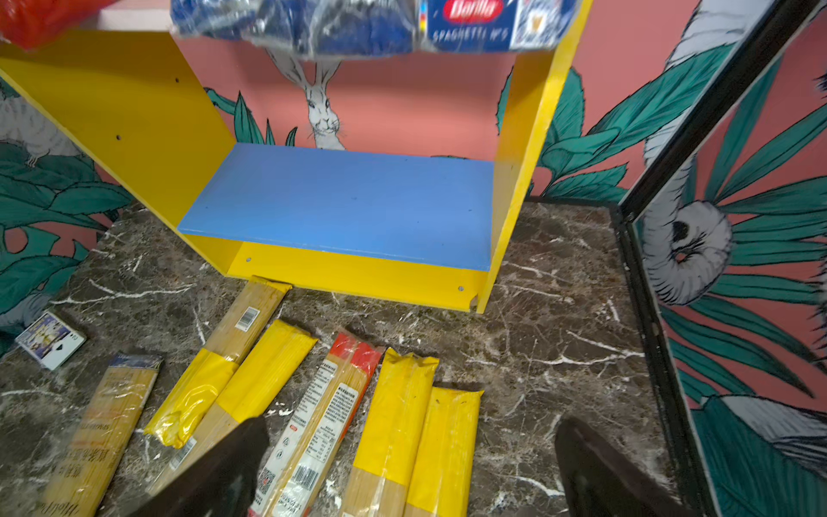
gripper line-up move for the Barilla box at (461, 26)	Right by 2.2 centimetres, then up by 12.1 centimetres.
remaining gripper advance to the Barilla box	10.3 centimetres.
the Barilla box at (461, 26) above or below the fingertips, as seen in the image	Above.
